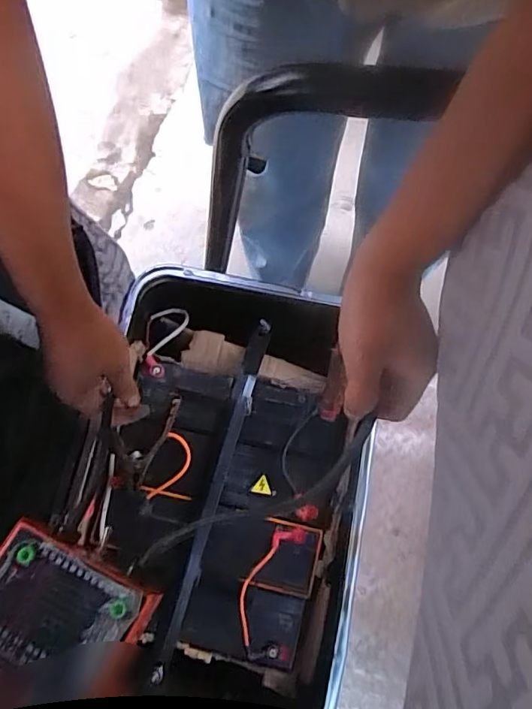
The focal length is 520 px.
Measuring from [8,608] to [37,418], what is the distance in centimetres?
20.3

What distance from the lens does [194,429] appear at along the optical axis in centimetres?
64.4

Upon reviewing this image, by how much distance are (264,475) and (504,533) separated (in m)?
0.40

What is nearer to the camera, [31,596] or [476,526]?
[476,526]

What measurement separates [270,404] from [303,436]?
5.7 cm

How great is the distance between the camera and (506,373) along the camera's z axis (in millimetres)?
263

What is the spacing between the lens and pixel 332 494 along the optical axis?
2.008 ft

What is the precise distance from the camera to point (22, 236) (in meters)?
0.36

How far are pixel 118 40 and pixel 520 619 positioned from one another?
1.65m

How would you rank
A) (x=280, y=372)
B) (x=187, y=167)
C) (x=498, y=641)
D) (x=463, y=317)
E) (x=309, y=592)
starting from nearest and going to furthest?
(x=498, y=641) → (x=463, y=317) → (x=309, y=592) → (x=280, y=372) → (x=187, y=167)

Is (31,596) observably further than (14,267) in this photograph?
No

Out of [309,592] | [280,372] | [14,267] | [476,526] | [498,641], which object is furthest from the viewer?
[280,372]

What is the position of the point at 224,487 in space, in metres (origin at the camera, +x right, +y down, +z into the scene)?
(-0.049, 0.156, 0.612)

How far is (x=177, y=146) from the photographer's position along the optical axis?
4.359ft

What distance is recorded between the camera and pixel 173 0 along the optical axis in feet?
4.98

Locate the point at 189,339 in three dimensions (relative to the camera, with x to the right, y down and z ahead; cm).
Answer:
(-10.2, -2.1, 70.1)

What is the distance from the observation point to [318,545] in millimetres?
597

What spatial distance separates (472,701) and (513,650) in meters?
0.04

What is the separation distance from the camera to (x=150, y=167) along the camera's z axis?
4.331 feet

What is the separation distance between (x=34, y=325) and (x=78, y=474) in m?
0.17

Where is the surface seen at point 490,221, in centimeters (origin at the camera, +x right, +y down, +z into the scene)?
(12.6, -7.4, 29.3)

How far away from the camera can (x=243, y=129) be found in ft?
1.46

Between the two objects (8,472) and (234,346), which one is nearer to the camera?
(8,472)
